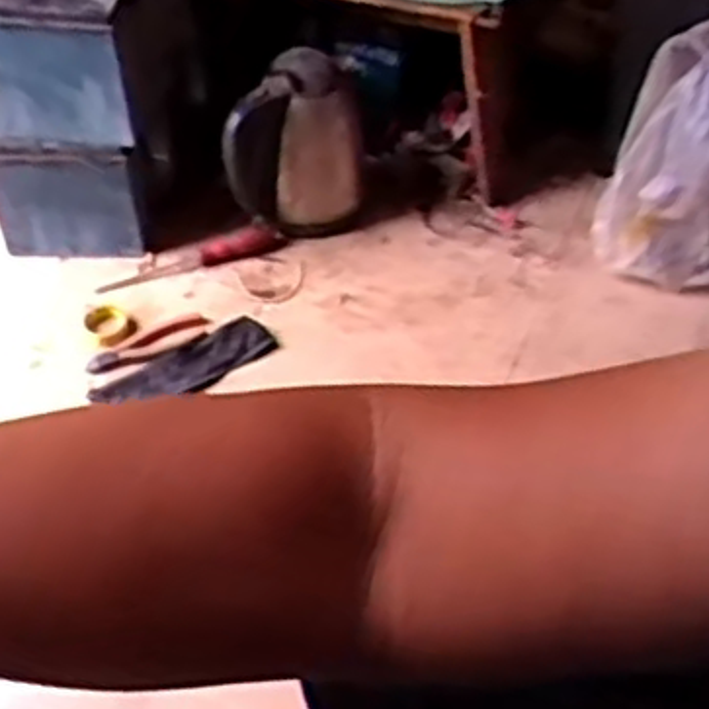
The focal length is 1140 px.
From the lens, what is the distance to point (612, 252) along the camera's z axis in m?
1.505

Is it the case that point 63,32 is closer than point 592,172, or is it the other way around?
point 63,32

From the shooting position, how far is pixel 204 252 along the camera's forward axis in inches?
59.55

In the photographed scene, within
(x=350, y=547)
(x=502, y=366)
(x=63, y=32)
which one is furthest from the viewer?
(x=502, y=366)

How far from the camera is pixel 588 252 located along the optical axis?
159.3 cm

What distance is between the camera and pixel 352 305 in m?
1.474

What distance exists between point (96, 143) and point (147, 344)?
0.820ft

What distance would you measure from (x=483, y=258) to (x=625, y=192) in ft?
0.694

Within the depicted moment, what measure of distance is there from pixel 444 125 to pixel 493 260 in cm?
23.4

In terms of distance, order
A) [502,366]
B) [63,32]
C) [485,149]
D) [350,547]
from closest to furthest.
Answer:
[350,547] < [63,32] < [502,366] < [485,149]

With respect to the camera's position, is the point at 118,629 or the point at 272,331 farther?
the point at 272,331

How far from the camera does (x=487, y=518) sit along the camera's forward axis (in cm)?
31.4

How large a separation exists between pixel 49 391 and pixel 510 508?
110.0 cm

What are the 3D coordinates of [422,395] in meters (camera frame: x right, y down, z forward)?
(0.022, 0.013, 0.364)

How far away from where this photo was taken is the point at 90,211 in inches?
58.41

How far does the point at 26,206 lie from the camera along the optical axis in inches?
57.65

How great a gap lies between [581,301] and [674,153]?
221 millimetres

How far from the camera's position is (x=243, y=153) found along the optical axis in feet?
4.690

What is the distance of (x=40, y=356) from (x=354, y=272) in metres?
0.421

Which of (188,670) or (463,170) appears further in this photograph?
(463,170)

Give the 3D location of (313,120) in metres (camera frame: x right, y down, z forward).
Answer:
(-0.051, -0.292, 1.429)

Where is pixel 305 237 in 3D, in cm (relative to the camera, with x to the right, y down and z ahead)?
(-6.7, -16.0, 156.3)

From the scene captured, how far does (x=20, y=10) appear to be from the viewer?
1.273 meters
